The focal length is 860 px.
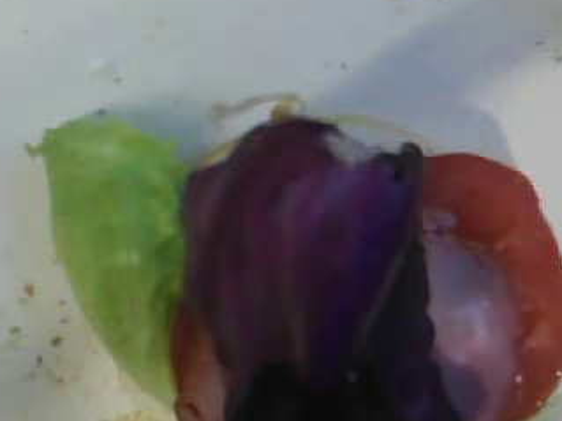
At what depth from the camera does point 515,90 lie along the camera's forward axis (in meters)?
0.181

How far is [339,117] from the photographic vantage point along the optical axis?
17.9 cm

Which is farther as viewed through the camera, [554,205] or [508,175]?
[554,205]

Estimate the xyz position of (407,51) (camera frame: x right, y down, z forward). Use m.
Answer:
(0.026, -0.033, 0.177)

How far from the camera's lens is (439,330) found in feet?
0.518

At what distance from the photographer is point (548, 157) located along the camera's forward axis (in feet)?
0.609

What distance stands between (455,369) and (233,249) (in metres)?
0.054

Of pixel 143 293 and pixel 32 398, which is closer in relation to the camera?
pixel 143 293

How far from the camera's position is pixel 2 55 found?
173 mm

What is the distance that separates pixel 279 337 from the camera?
119 mm

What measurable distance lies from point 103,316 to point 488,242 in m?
0.079

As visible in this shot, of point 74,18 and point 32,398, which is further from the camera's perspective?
point 32,398

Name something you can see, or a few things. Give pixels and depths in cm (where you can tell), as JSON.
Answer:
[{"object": "dark purple cabbage leaf", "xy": [291, 243]}, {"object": "red tomato slice", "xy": [522, 270], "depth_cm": 16.2}]

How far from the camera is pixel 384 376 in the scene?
0.414ft

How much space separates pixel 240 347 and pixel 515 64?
0.092 m

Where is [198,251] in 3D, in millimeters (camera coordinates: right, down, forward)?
(-13, 7, 140)

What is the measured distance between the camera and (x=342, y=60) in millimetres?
177

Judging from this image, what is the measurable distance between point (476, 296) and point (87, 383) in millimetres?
90
